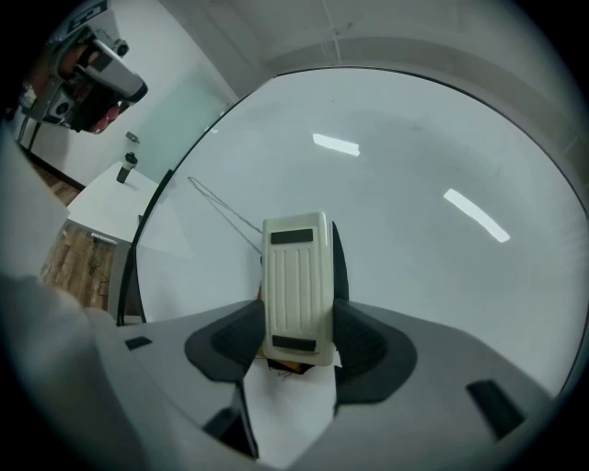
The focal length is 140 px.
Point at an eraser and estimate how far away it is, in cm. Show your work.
Position in the image: (297, 281)
Edge pixels: (261, 288), (333, 288)
Size in pixels = 333 − 261 = 72 px
True size ≈ 5.1 cm
Distance from the camera = focal length × true size / size in pixels = 140 × 5.1 / 72 = 9.9 cm
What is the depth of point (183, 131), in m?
1.317
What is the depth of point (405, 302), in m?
0.083
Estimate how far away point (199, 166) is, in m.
0.278
